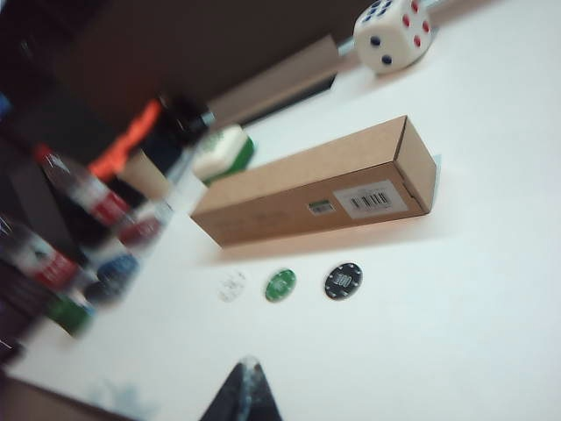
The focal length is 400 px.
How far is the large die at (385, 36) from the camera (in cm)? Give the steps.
Physical span ≈ 10.8 cm
Endpoints: (354, 36), (431, 36)
Apparent span = 431 − 354 = 77 px
Distance = focal length × physical span / apparent span = 400 × 10.8 / 77 = 56.1 cm
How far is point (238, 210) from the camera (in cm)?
46.0
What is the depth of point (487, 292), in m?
0.272
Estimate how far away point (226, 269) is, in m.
0.498
